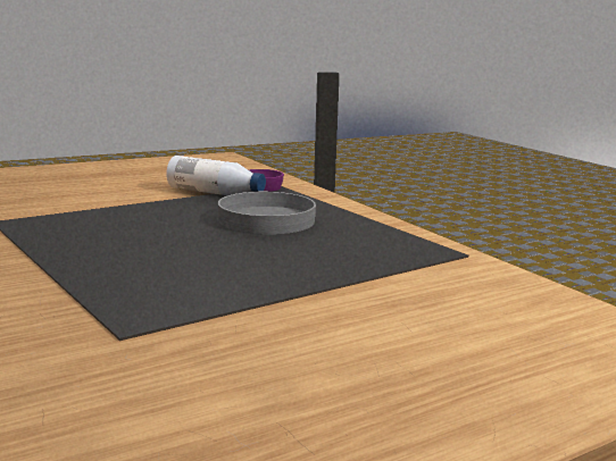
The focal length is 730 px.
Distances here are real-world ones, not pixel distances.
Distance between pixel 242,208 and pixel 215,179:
9.1 cm
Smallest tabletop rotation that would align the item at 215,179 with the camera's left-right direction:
24 deg
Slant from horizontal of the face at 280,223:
88 deg
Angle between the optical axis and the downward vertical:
73 deg
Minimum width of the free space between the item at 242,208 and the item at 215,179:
3.9 cm
